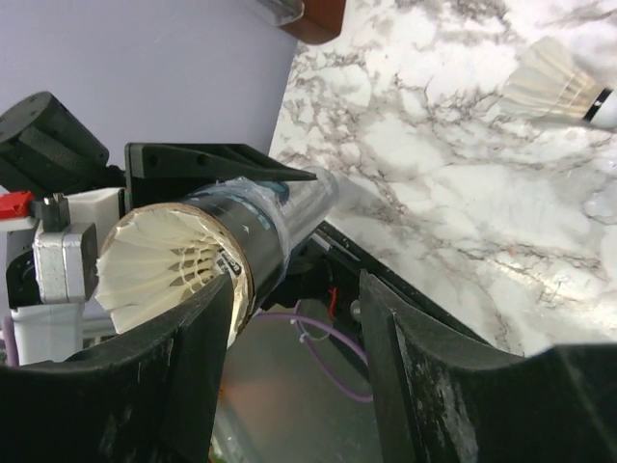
Q: tool tip to the white shuttlecock located at (165, 265), distance please
A: 58 mm
